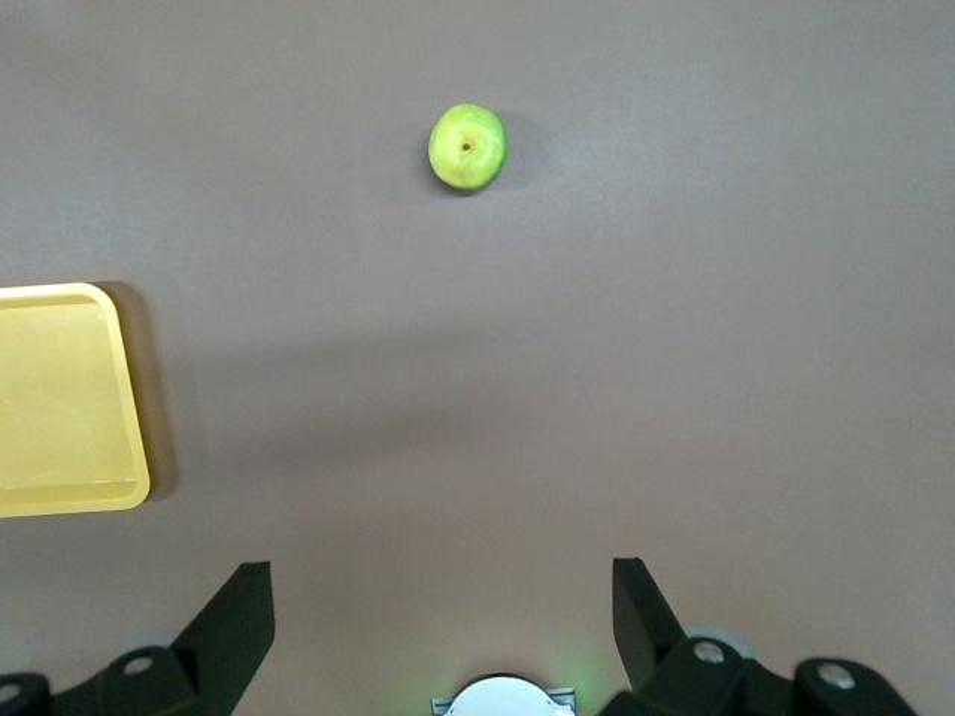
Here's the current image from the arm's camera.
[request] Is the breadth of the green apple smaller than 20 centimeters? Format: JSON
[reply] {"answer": true}
